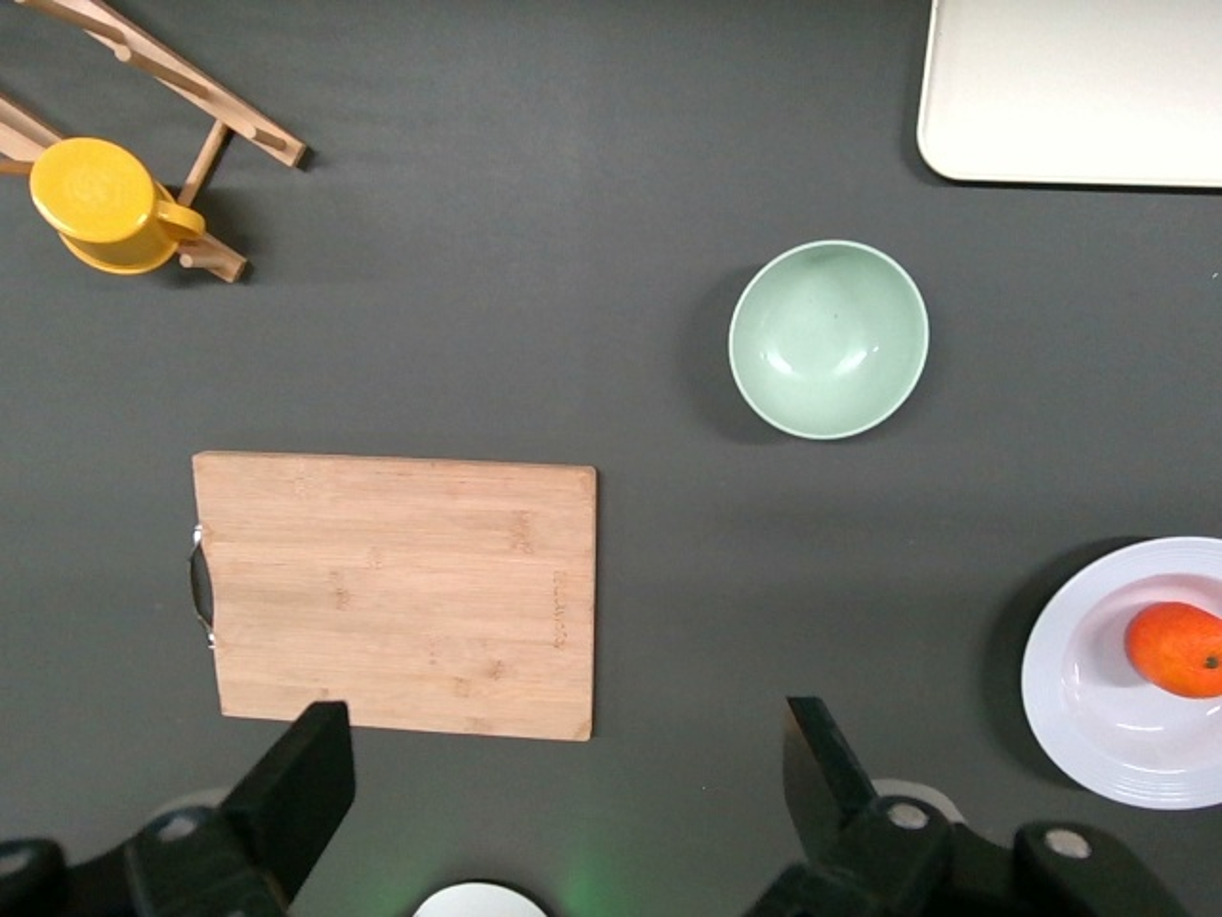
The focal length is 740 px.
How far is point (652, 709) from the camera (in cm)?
63.3
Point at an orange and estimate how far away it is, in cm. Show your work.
Position in the image: (1173, 639)
Edge pixels: (1173, 602), (1173, 692)
Size in the image = 692 - 602 = 90 px
Real size ≈ 6.7 cm
Distance = focal length * real size / size in the image = 740 * 6.7 / 90 = 55.1 cm
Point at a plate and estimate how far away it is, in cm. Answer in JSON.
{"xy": [1142, 746], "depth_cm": 59.3}
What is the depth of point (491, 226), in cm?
55.4
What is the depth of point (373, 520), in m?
0.600
